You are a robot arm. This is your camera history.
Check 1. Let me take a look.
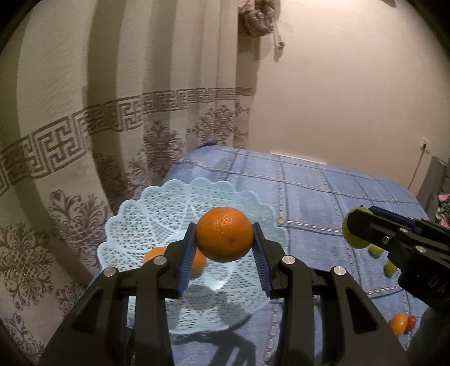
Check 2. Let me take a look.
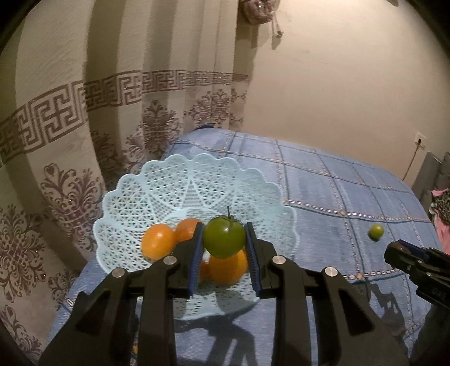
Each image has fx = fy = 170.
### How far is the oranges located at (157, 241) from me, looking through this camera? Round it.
16 centimetres.

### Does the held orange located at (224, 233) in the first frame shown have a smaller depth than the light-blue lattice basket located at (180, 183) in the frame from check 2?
Yes.

